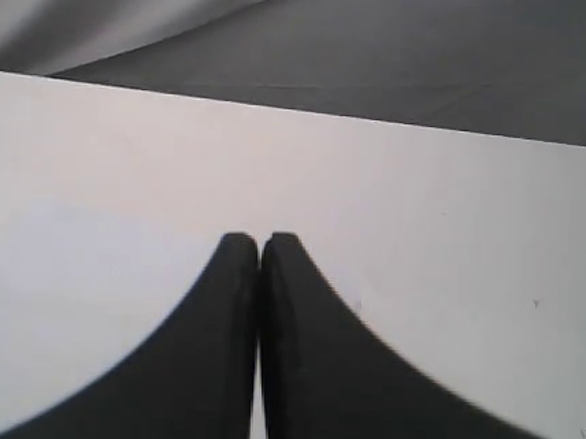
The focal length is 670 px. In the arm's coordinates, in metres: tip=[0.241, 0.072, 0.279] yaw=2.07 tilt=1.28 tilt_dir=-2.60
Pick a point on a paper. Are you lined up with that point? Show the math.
Paper: at (75, 285)
Spot straight below the gripper: below the image
Offset right in the image ≈ -0.172 m
Offset up in the image ≈ 0.275 m
Image right, in the arm's axes = (cos(yaw), sin(yaw)) = (cos(2.07), sin(2.07)) = (-0.479, 0.878)
Image up, in the arm's axes = (-sin(yaw), cos(yaw)) = (-0.878, -0.479)
Move = offset right · image right + offset up · image up = -0.172 · (-0.479, 0.878) + 0.275 · (-0.878, -0.479) = (-0.159, -0.283) m
New position = tip + move = (0.241, 0.072) + (-0.159, -0.283) = (0.082, -0.211) m
Distance to move = √((-0.159)² + (-0.283)²) = 0.325 m
Lined up (within 0.02 m)? 0.325 ≥ 0.02, so no
